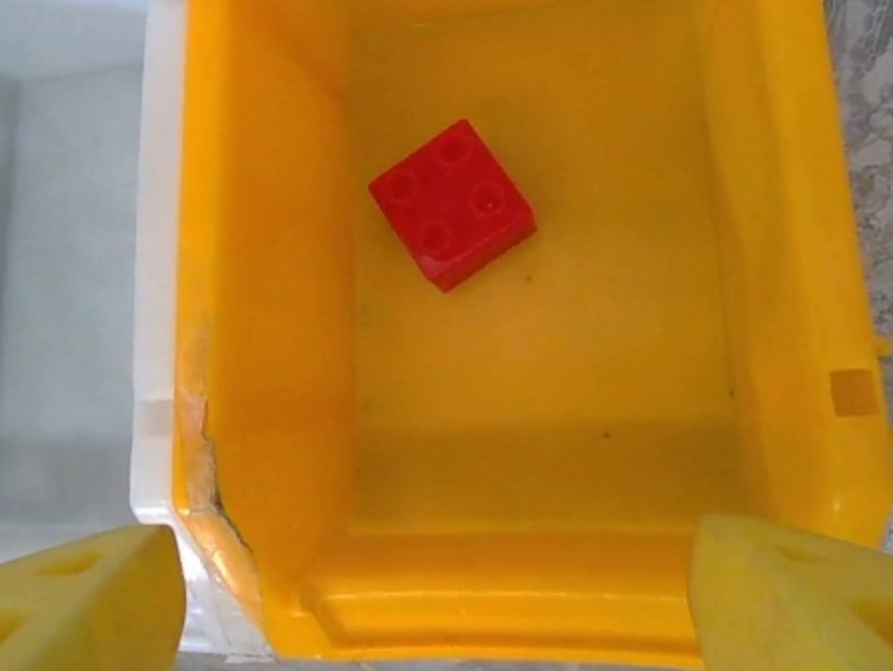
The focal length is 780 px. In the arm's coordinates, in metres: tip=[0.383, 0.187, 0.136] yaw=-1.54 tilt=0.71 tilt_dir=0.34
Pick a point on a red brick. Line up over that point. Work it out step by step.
Red brick: at (453, 205)
Where the gripper would land: (547, 493)
Error right in the image ≈ -0.018 m
Error up in the image ≈ 0.073 m
Image right, in the arm's axes = (cos(yaw), sin(yaw)) = (cos(-1.54), sin(-1.54)) = (0.031, -1.000)
Image up, in the arm's axes = (-sin(yaw), cos(yaw)) = (1.000, 0.031)
Move = error right · image right + error up · image up = -0.018 · (0.031, -1.000) + 0.073 · (1.000, 0.031) = (0.072, 0.020) m
New position = tip + move = (0.383, 0.187) + (0.072, 0.020) = (0.455, 0.207) m
Distance to move = √(0.072² + 0.020²) = 0.075 m
Lined up before moving (within 0.02 m)? 0.075 ≥ 0.02, so no
